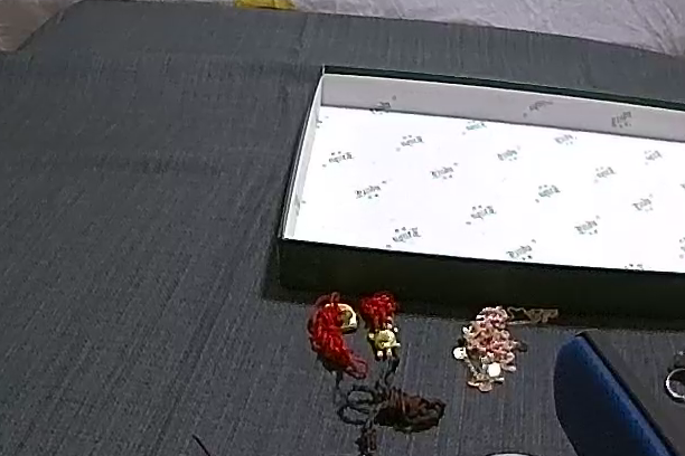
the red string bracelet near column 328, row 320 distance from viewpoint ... 0.347 m
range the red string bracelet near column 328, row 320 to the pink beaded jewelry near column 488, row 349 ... 0.086 m
